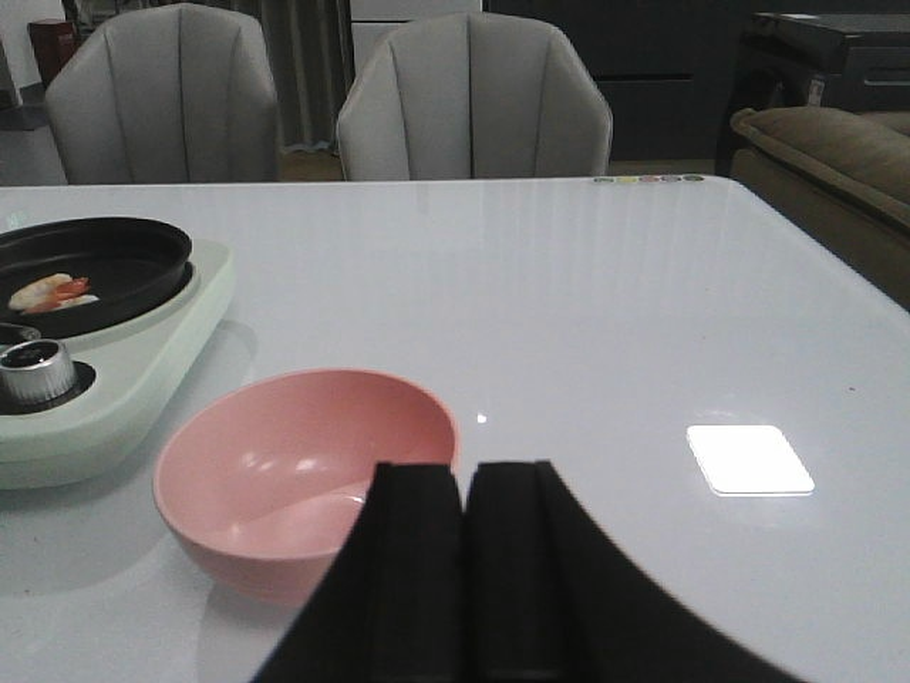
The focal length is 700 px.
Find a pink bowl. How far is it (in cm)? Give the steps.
Location: (263, 477)
Endpoints: (194, 560), (391, 376)
Size in pixels = √((391 - 194)² + (560 - 376)²) = 270 px
Physical size ≈ 13.2 cm
Distance = focal length × physical size / size in pixels = 700 × 13.2 / 270 = 34.2 cm
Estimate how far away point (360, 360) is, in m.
0.504
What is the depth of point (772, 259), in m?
0.661
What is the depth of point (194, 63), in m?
1.522
